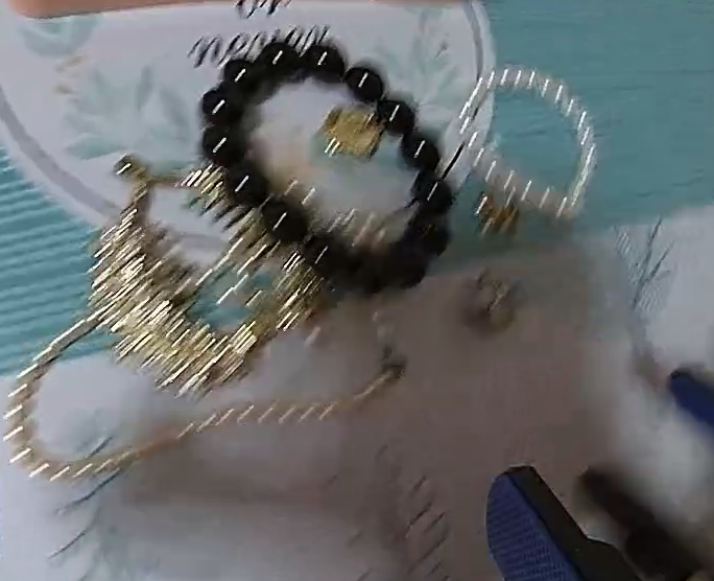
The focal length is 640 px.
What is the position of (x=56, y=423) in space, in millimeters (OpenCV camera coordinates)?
(-85, 39, 167)

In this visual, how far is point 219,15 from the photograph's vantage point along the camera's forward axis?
0.21 metres

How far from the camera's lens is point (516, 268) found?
23.5 centimetres

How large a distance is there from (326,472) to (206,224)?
0.282ft

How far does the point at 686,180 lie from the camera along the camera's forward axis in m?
0.29

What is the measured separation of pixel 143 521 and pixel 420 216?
0.425 feet

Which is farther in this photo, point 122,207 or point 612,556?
point 122,207

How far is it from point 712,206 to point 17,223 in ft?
1.02

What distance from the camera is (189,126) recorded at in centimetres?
19.9

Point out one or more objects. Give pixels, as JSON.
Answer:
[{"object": "gold pearl necklace", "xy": [165, 322]}, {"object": "white pearl bracelet", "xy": [536, 82]}, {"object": "black bead bracelet", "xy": [322, 259]}]

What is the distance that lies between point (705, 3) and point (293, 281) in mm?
343

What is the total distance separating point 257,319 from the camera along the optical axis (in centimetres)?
19.0

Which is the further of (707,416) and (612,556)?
(707,416)

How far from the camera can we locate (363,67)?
0.706ft

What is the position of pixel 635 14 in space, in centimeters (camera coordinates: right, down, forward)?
(15.7, -14.6, 30.4)

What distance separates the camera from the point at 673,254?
0.27 metres

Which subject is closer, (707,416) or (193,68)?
(707,416)

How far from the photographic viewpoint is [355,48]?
0.23 metres
